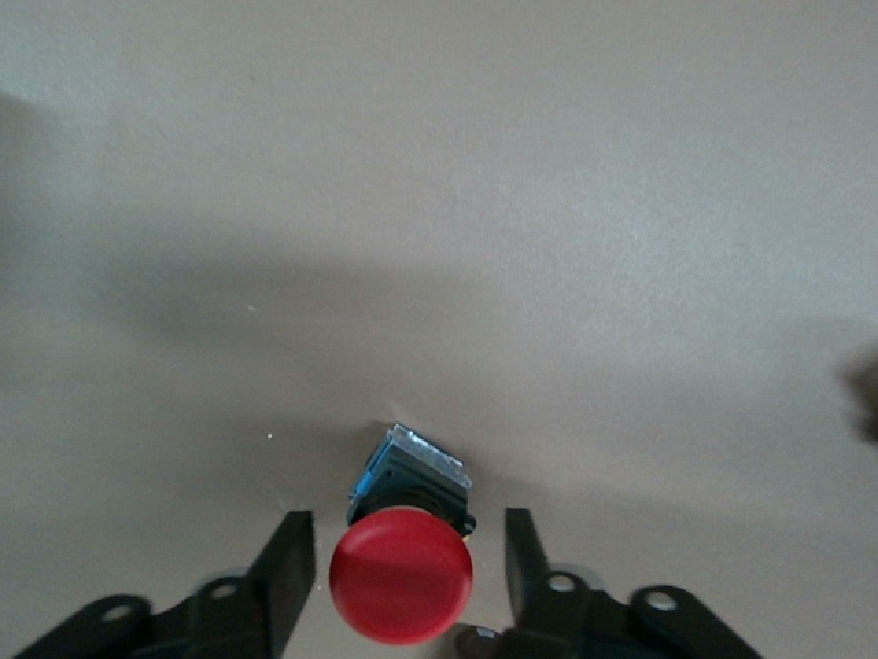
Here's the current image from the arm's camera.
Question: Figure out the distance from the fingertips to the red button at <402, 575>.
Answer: 2.7 cm

